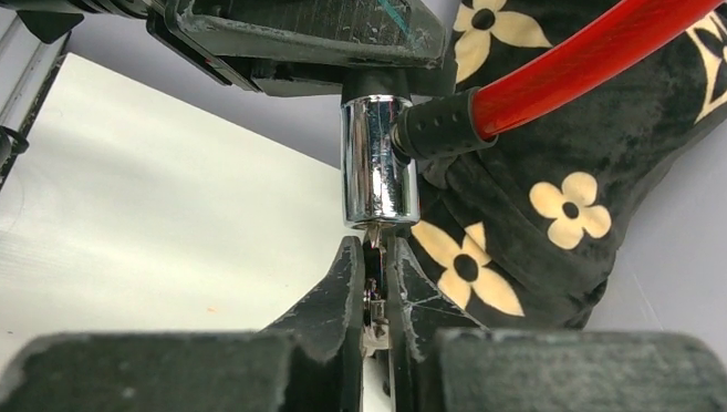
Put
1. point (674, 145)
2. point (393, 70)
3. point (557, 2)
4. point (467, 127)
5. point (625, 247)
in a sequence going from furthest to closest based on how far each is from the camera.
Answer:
point (625, 247)
point (674, 145)
point (557, 2)
point (393, 70)
point (467, 127)

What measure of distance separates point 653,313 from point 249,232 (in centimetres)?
55.5

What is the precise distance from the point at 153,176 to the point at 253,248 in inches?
5.47

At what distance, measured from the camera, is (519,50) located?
55.2 cm

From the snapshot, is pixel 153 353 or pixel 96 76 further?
pixel 96 76

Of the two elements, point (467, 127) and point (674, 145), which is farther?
point (674, 145)

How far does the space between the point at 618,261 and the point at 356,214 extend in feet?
2.246

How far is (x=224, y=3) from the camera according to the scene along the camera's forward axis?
154 mm

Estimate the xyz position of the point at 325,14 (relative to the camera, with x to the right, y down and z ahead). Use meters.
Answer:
(-0.012, -0.061, 0.151)

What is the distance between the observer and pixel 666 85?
51.2 cm

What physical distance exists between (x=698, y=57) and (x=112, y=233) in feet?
2.131

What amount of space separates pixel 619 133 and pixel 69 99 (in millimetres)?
616

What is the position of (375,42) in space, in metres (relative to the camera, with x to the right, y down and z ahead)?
(0.004, -0.051, 0.147)

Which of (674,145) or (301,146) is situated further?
(301,146)

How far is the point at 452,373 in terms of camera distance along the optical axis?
0.119 ft

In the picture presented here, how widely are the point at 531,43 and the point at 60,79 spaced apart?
0.533 metres

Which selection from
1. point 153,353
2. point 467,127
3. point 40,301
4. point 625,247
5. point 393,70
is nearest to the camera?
point 153,353

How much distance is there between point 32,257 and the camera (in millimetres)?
424

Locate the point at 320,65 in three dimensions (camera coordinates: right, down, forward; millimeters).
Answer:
(-15, -50, 172)

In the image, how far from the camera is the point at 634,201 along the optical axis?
60.4 centimetres

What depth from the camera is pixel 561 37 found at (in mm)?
519

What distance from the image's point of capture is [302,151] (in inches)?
29.99

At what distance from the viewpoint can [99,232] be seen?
1.550 feet
